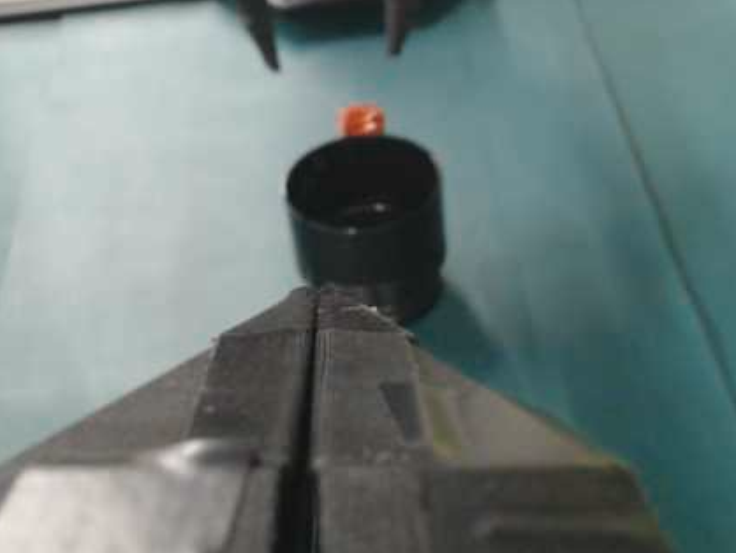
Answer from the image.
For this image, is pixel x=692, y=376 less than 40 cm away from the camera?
No

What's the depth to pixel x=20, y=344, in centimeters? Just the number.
54.0

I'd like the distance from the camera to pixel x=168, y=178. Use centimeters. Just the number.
63.7

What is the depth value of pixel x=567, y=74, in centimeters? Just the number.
67.9

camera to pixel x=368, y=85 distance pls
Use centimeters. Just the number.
69.3

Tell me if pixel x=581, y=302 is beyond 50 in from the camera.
No

